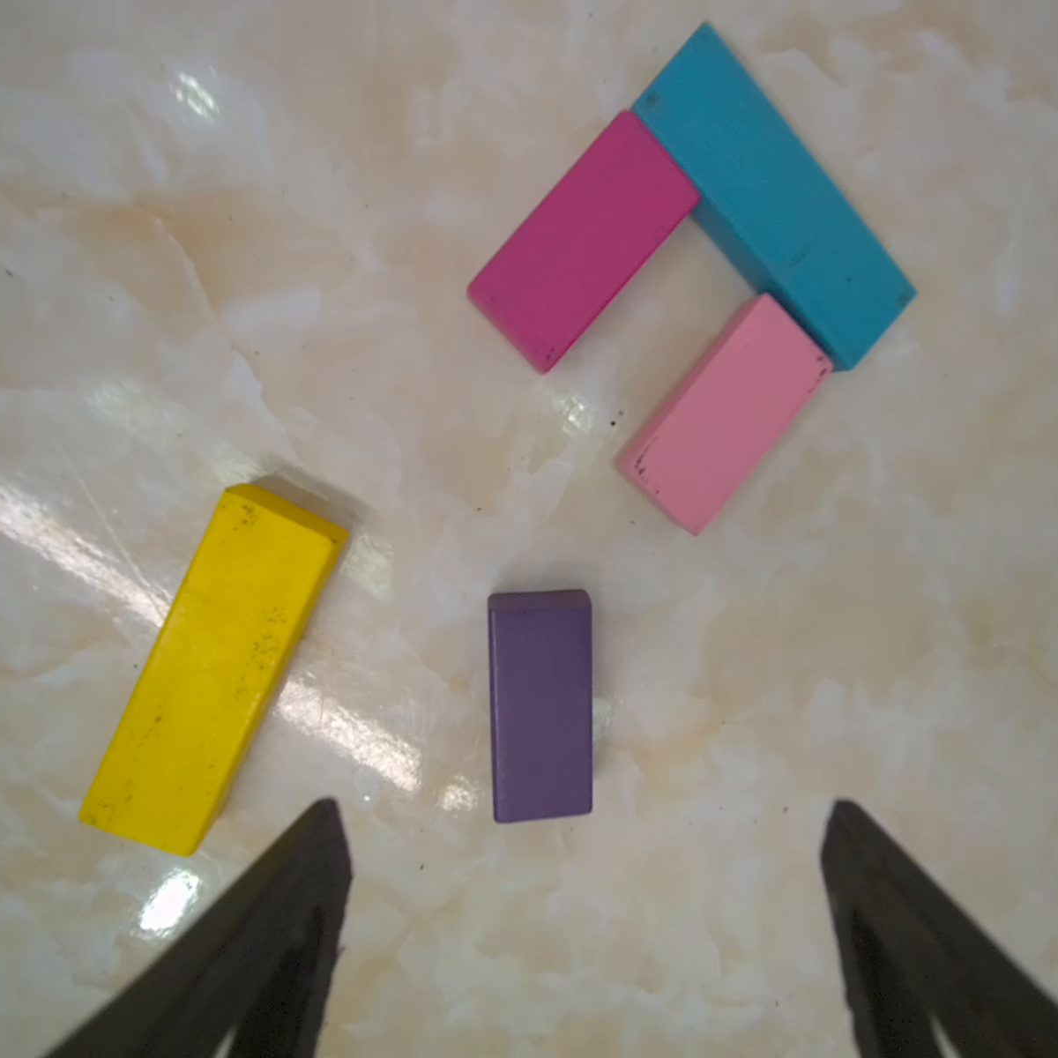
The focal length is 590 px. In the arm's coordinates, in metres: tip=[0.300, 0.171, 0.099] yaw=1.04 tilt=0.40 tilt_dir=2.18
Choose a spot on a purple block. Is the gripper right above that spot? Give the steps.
Purple block: at (539, 622)
Going straight down, the gripper lands at: (554, 675)
Gap right in the picture ≈ -0.005 m
Gap up in the picture ≈ 0.014 m
Picture right, in the arm's axes = (cos(yaw), sin(yaw)) = (cos(1.04), sin(1.04)) = (0.506, 0.862)
Picture up, in the arm's axes = (-sin(yaw), cos(yaw)) = (-0.862, 0.506)
Move = gap right × picture right + gap up × picture up = -0.005 × (0.506, 0.862) + 0.014 × (-0.862, 0.506) = (-0.015, 0.003) m
Goal = tip + move = (0.300, 0.171) + (-0.015, 0.003) = (0.285, 0.174) m
Distance to move = √((-0.015)² + 0.003²) = 0.015 m
Lined up (within 0.02 m)? 0.015 < 0.02, so yes
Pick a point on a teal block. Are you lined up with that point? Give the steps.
Teal block: at (774, 211)
Going straight down, the gripper lands at: (554, 675)
Gap right in the picture ≈ 0.059 m
Gap up in the picture ≈ 0.121 m
Picture right, in the arm's axes = (cos(yaw), sin(yaw)) = (cos(1.04), sin(1.04)) = (0.506, 0.862)
Picture up, in the arm's axes = (-sin(yaw), cos(yaw)) = (-0.862, 0.506)
Move = gap right × picture right + gap up × picture up = 0.059 × (0.506, 0.862) + 0.121 × (-0.862, 0.506) = (-0.074, 0.112) m
Goal = tip + move = (0.300, 0.171) + (-0.074, 0.112) = (0.226, 0.283) m
Distance to move = √((-0.074)² + 0.112²) = 0.134 m
Lined up (within 0.02 m)? 0.134 ≥ 0.02, so no
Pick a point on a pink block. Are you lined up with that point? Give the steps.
Pink block: at (622, 200)
Going straight down, the gripper lands at: (554, 675)
Gap right in the picture ≈ 0.017 m
Gap up in the picture ≈ 0.120 m
Picture right, in the arm's axes = (cos(yaw), sin(yaw)) = (cos(1.04), sin(1.04)) = (0.506, 0.862)
Picture up, in the arm's axes = (-sin(yaw), cos(yaw)) = (-0.862, 0.506)
Move = gap right × picture right + gap up × picture up = 0.017 × (0.506, 0.862) + 0.120 × (-0.862, 0.506) = (-0.095, 0.075) m
Goal = tip + move = (0.300, 0.171) + (-0.095, 0.075) = (0.205, 0.246) m
Distance to move = √((-0.095)² + 0.075²) = 0.121 m
Lined up (within 0.02 m)? 0.121 ≥ 0.02, so no
